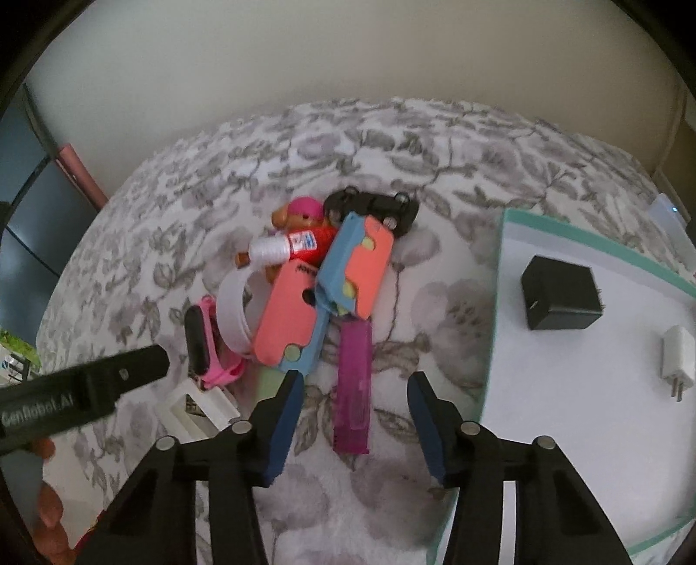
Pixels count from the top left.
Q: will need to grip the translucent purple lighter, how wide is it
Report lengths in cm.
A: 1.9 cm.
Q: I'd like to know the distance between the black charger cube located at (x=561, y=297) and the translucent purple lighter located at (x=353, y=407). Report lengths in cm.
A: 14.0 cm.
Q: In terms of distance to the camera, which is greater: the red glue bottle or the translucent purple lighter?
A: The red glue bottle.
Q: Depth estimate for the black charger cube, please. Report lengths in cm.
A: 12.3 cm.
